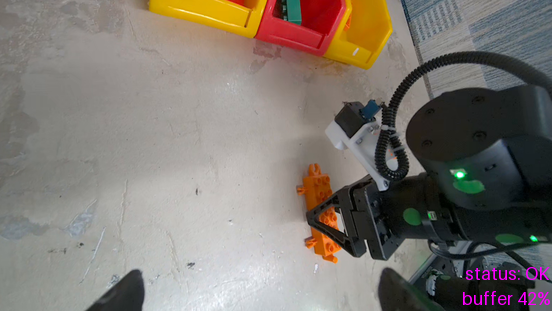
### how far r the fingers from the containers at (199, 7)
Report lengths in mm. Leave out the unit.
245

